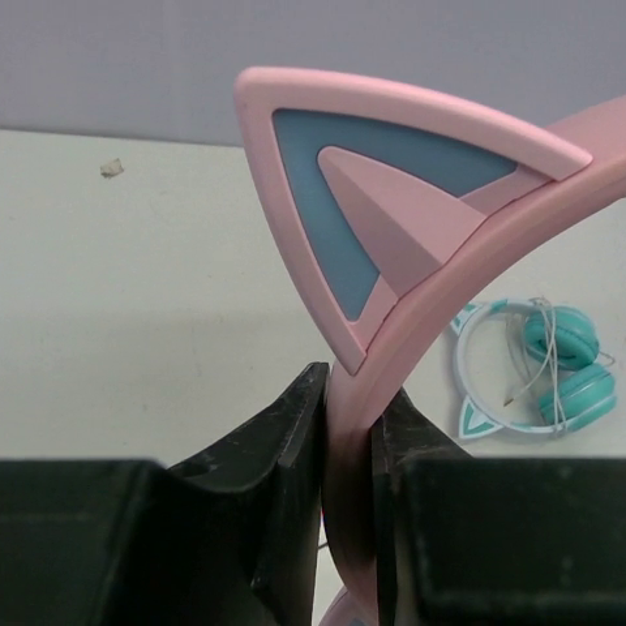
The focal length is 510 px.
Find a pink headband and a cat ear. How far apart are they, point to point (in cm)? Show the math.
Pink headband: at (354, 431), depth ~ 10.3 cm
Cat ear: at (367, 215), depth ~ 8.4 cm
Difference in the image plane ~ 4.0 cm
Depth difference = 10.3 - 8.4 = 1.9 cm
Straight-line distance = sqrt(difference in the image plane**2 + depth difference**2) = sqrt(4.0**2 + 1.9**2) = 4.4 cm
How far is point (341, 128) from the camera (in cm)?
7.8
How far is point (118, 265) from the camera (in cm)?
57.3
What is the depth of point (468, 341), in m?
0.639
